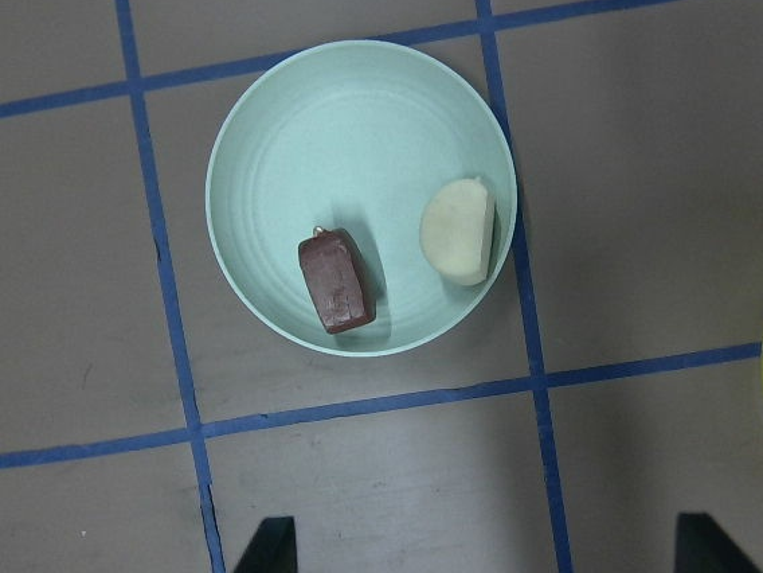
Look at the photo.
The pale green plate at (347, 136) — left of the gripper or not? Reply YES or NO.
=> YES
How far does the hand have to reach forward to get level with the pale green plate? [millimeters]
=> 273 millimeters more.
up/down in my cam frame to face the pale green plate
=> Go up.
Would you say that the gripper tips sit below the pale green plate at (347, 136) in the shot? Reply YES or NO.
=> YES.
